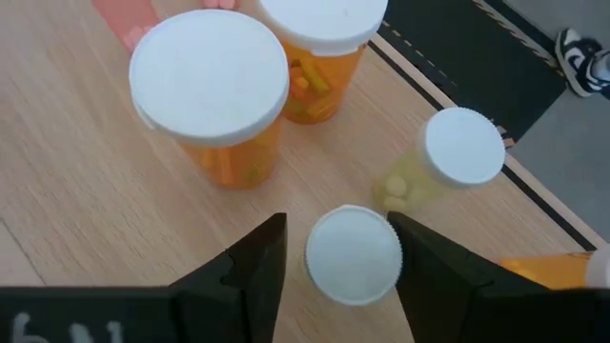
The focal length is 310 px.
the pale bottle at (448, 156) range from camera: 9.4 centimeters
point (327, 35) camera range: 9.9 centimeters
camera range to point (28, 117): 14.8 centimeters
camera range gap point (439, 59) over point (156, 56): 117.5 centimeters
